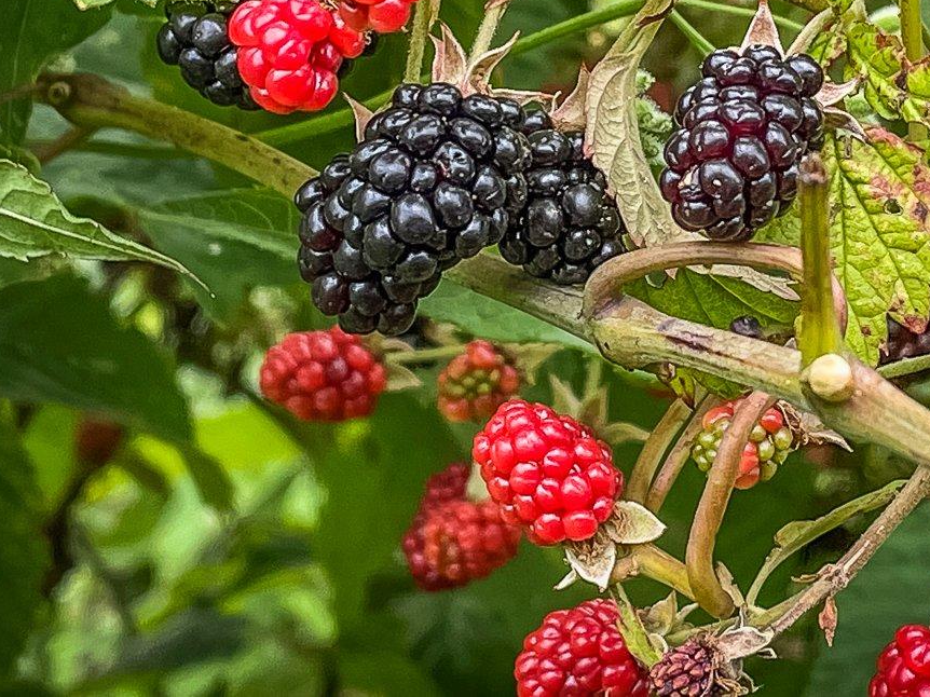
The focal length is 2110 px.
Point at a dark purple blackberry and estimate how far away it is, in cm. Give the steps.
Location: (409, 204)
Edge pixels: (318, 308), (502, 101)
Size in the image = sqrt((502 - 318)^2 + (308 - 101)^2) = 277 px
Physical size: about 2.5 cm
Distance from the camera = focal length * physical size / size in the image = 2110 * 2.5 / 277 = 19.0 cm
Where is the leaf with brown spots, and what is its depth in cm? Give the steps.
Location: (883, 233)
Edge pixels: (874, 363), (877, 126)
Size in the image = sqrt((877 - 874)^2 + (363 - 126)^2) = 237 px
Physical size: about 2.2 cm
Distance from the camera = focal length * physical size / size in the image = 2110 * 2.2 / 237 = 19.6 cm
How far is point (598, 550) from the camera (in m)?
0.200
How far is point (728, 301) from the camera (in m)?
0.205
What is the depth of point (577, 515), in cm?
19.6
